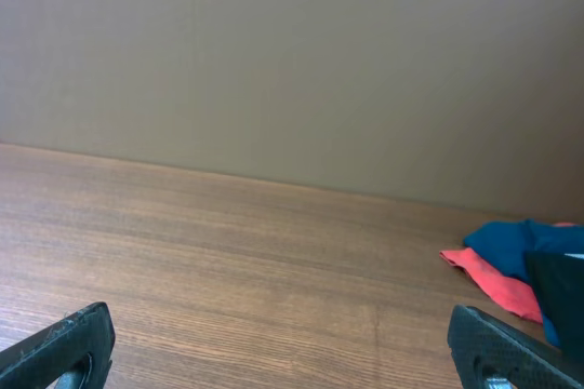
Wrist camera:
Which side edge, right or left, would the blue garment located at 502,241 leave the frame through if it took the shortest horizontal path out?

Right

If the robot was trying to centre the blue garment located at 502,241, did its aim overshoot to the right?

No

